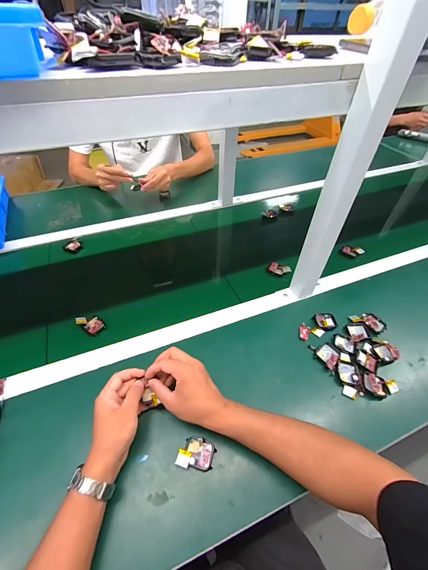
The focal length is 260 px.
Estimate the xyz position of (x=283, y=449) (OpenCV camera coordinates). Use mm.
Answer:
(92, 219, 347)

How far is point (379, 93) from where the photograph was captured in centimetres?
31.6

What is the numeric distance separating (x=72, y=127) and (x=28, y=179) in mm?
2244

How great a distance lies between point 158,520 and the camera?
1.118 feet

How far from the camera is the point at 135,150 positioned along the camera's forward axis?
976 mm

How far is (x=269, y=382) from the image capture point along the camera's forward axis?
46.5 centimetres

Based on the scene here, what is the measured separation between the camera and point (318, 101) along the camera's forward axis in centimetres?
34.2

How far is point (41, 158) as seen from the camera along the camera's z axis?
7.012ft

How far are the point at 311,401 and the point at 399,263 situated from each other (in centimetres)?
102.7

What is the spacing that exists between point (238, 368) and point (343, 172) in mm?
370

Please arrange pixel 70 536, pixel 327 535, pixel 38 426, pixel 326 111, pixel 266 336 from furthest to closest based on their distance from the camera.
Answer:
pixel 327 535 → pixel 266 336 → pixel 38 426 → pixel 326 111 → pixel 70 536

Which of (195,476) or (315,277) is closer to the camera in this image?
(195,476)

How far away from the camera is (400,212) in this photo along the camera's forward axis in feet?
3.906

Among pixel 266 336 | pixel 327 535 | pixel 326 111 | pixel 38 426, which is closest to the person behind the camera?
pixel 326 111

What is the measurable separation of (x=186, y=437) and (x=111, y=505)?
0.409ft

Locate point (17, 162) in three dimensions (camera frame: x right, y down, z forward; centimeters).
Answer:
(-150.3, -93.9, 198.9)

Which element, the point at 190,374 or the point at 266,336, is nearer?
the point at 190,374

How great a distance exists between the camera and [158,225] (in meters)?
0.904

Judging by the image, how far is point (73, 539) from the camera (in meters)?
0.291

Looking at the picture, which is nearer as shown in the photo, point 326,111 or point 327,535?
point 326,111

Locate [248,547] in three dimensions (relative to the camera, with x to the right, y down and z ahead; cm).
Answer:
(6.3, 47.8, 47.2)

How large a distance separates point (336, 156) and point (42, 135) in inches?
15.14

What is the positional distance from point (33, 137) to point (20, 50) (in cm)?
6.5
